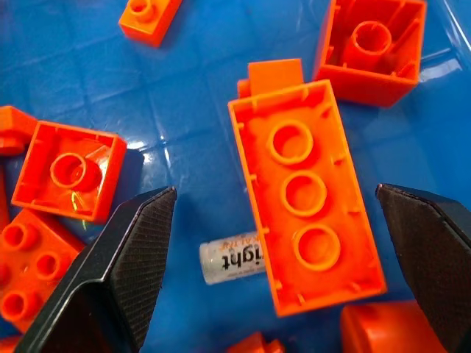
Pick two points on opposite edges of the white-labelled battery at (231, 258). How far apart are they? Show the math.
Physical size ≈ 1.5 cm
Edges: (226, 238), (236, 278)
Apparent size = sqrt((236 - 226)^2 + (278 - 238)^2) = 41 px
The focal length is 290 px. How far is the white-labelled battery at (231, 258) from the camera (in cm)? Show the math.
Depth = focal length * physical size / apparent size = 290 * 1.5 / 41 = 10.6 cm
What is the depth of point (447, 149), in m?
0.114
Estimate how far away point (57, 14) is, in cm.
13.9
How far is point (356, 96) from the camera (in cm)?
11.3
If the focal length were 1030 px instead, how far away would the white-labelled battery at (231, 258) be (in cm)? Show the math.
Depth = focal length * physical size / apparent size = 1030 * 1.5 / 41 = 37.7 cm
